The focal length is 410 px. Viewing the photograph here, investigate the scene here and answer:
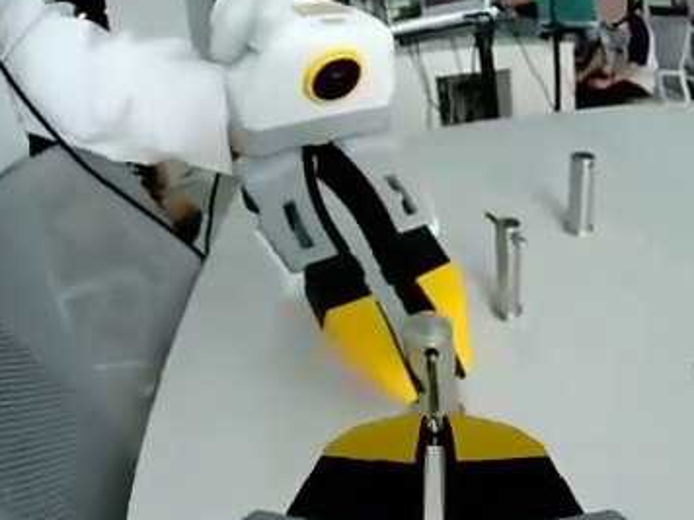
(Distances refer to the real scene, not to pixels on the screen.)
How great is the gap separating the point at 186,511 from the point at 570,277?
0.27 meters

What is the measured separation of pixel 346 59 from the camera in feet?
0.51

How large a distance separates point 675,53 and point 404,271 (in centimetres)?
277.3

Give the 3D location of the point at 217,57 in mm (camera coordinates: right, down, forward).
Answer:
(-63, -91, 169)

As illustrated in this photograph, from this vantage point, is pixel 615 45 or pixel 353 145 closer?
pixel 353 145

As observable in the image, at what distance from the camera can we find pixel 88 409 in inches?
8.70

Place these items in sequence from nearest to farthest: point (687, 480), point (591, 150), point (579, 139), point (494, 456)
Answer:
point (494, 456), point (687, 480), point (591, 150), point (579, 139)

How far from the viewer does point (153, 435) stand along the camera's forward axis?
0.686 feet

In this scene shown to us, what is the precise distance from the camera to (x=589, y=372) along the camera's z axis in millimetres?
182

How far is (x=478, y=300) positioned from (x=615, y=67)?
2312 mm

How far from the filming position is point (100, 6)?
386.8 centimetres

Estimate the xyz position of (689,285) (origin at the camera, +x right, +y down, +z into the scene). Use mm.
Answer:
(226, 22, 208)

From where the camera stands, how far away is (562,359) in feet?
0.64

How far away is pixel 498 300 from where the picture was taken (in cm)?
23.3

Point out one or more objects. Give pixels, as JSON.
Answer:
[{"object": "short metal pin", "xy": [431, 339]}]

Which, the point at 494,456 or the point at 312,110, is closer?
the point at 494,456

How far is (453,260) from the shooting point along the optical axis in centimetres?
30.0

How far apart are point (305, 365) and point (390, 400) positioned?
0.06 metres
